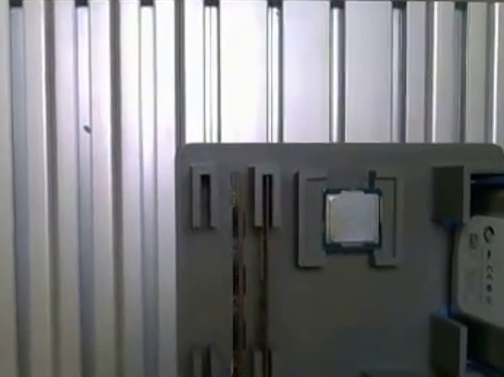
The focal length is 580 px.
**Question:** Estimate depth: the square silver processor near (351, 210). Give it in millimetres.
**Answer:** 343 millimetres

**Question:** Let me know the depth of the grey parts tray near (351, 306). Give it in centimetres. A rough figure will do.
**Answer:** 36 centimetres

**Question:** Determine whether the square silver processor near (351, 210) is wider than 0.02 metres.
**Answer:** yes

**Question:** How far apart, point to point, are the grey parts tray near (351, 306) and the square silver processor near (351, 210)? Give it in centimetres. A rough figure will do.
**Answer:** 6 centimetres

